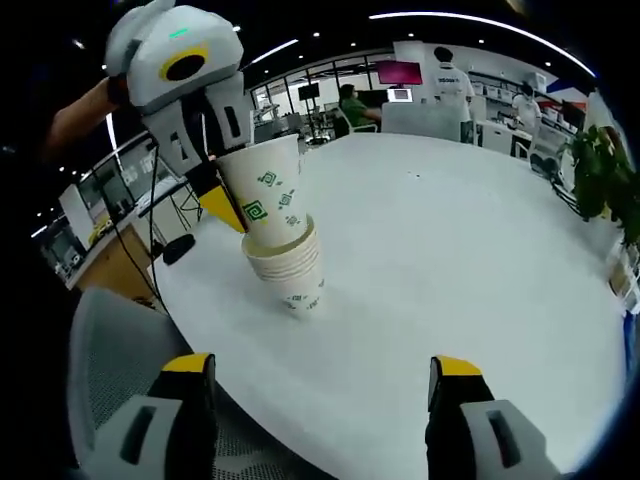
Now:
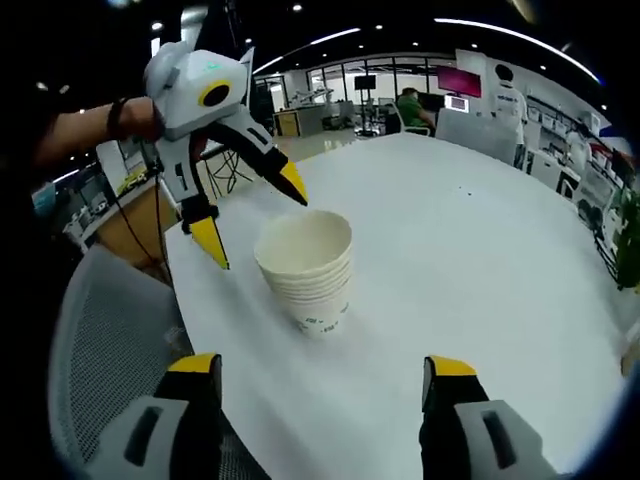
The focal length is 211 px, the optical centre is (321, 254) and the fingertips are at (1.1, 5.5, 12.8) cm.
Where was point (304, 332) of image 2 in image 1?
[291, 312]
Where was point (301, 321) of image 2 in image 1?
[287, 301]
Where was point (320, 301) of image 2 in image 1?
[300, 274]
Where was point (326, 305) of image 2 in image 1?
[306, 278]
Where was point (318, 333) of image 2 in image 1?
[304, 310]
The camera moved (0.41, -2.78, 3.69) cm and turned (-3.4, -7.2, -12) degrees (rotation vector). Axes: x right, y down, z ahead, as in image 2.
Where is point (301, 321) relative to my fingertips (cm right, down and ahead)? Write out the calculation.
Same point in image 1: (287, 301)
Lens distortion: small
Without the rotation = (287, 301) rotated by (3.4, 7.2, 12) degrees = (306, 282)
Shift in y = 282 − 321 = -39 px
Pixels from centre = 282 − 254 = 28 px
Depth = (focal length × move down − pixels from centre × move ahead) ÷ shift = (211 × (-2.78) − 28 × 3.69) ÷ (-39) = (-586.58 − 103.32) ÷ (-39) = -689.9 ÷ (-39) = 17.7 cm
Right of the camera ≈ -1.8 cm
Down from the camera ≈ 5.9 cm
Offset = (right, down, depth) − fingertips = (-1.8, 5.9, 17.7) − (1.1, 5.5, 12.8) = (-2.9, 0.4, 4.9) cm
Would the fingertips close on that exact spot? no
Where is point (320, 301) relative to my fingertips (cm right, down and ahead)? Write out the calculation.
Same point in image 1: (300, 274)
Lens distortion: small
Without the rotation = (300, 274) rotated by (3.4, 7.2, 12) degrees = (324, 259)
Shift in y = 259 − 301 = -42 px
Pixels from centre = 259 − 254 = 5 px
Depth = (focal length × move down − pixels from centre × move ahead) ÷ shift = (211 × (-2.78) − 5 × 3.69) ÷ (-42) = (-586.58 − 18.45) ÷ (-42) = -605.03 ÷ (-42) = 14.4 cm
Right of the camera = (x − centre x) × depth ÷ focal length = (320 − 321) × 14.4 ÷ 211 = -0.1 cm
Down from the camera = (y − centre y) × depth ÷ focal length = (301 − 254) × 14.4 ÷ 211 = 3.2 cm
Offset = (right, down, depth) − fingertips = (-0.1, 3.2, 14.4) − (1.1, 5.5, 12.8) = (-1.2, -2.3, 1.6) cm
Would the fingertips close on that exact spot? no
